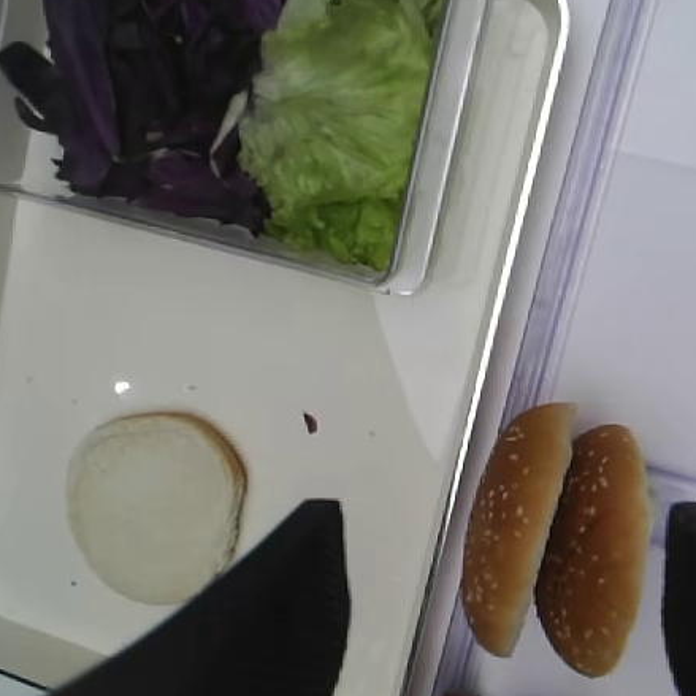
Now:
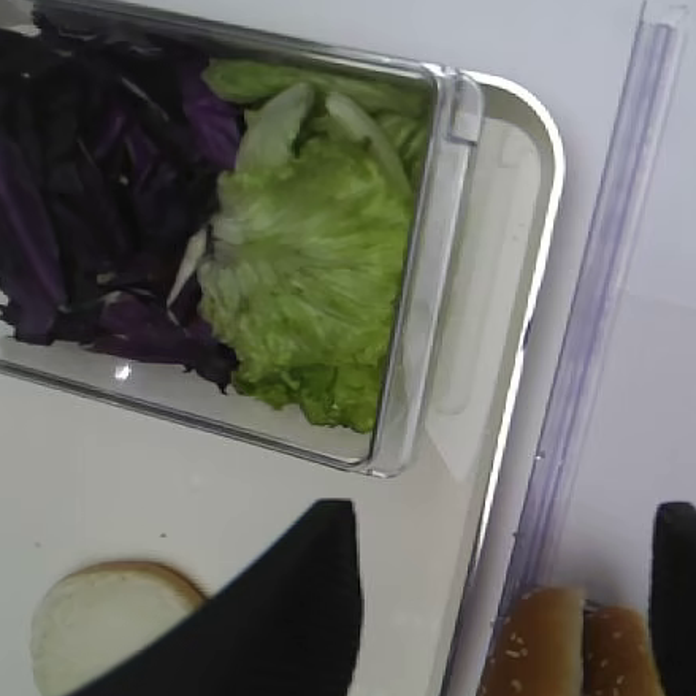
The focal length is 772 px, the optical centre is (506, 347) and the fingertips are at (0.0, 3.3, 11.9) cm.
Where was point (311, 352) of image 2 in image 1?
[337, 190]
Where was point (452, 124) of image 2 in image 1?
out of view
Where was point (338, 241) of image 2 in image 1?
[365, 92]
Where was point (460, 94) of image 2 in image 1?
out of view
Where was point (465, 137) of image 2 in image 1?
out of view
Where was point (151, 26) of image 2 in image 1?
out of view
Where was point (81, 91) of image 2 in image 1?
out of view
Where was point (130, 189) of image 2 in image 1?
[183, 48]
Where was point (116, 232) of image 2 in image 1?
[167, 90]
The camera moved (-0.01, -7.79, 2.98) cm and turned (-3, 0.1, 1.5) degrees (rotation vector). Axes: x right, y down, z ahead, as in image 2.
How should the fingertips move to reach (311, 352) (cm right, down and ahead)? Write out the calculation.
In image 1: (337, 190)
Lens distortion: small
Without the rotation = (337, 190) rotated by (3, -0.1, -1.5) degrees = (329, 152)
Disparity in y = 152 - 352 = -200 px
Pixels from centre = 152 - 347 = -195 px
Depth = (focal length * move down - pixels from centre * move ahead) / disparity = (772 * (-7.79) - (-195) * 2.98) / (-200) = (-6013.88 - (-581.1)) / (-200) = -5432.78 / (-200) = 27.2 cm
Right of the camera = (x - centre x) * depth / focal length = (311 - 506) * 27.2 / 772 = -6.9 cm
Down from the camera = (y - centre y) * depth / focal length = (352 - 347) * 27.2 / 772 = 0.2 cm
Offset = (right, down, depth) - fingertips = (-6.9, 0.2, 27.2) - (0.0, 3.3, 11.9) = (-6.9, -3.1, 15.3) cm
Between the fingers? no
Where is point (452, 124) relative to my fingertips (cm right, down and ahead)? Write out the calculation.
In image 1: out of view, so can't triangulate
Depth by eye ≈ 24.0 cm
Right of the camera = (x - centre x) * depth / focal length = (452 - 506) * 24.0 / 772 = -1.7 cm
Down from the camera = (y - centre y) * depth / focal length = (124 - 347) * 24.0 / 772 = -6.9 cm
Offset = (right, down, depth) - fingertips = (-1.7, -6.9, 24.0) - (0.0, 3.3, 11.9) = (-1.7, -10.2, 12.1) cm
Between the fingers? no
